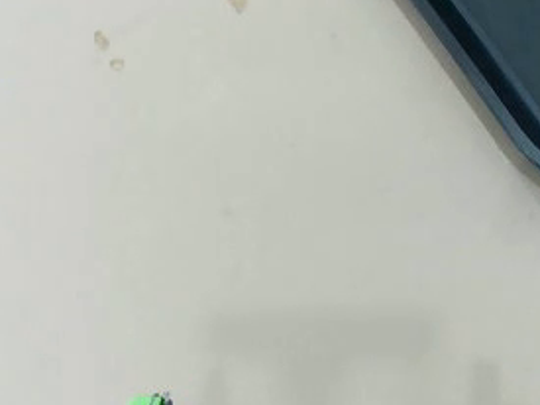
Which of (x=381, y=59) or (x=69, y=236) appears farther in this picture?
(x=69, y=236)

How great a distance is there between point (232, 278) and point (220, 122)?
5.8 cm

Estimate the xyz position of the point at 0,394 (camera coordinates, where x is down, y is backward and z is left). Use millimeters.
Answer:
(79, -281, 116)

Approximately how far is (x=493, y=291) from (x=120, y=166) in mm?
148

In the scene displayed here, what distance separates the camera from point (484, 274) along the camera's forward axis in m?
0.236

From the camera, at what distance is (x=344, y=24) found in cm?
26.0

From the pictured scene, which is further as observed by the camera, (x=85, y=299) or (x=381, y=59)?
(x=85, y=299)

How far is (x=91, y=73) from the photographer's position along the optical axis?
0.934ft

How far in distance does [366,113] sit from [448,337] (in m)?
0.085

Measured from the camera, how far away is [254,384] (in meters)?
0.253

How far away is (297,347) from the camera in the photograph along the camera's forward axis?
0.250m

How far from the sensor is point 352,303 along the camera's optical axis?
9.72 inches

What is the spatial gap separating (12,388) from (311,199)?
0.148 m

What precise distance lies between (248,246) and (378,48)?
0.283 feet

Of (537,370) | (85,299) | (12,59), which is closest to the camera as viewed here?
(537,370)

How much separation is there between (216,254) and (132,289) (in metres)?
0.037

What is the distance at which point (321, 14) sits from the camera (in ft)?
0.860

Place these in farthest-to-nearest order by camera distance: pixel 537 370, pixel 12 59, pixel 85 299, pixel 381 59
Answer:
1. pixel 12 59
2. pixel 85 299
3. pixel 381 59
4. pixel 537 370

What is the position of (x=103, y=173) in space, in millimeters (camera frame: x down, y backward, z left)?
(-11, -278, 66)

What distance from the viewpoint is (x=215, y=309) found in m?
0.260

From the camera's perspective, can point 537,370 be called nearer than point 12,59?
Yes

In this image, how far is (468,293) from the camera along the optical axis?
0.777ft

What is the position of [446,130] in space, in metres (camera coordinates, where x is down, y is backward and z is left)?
(-0.026, -0.245, -0.062)
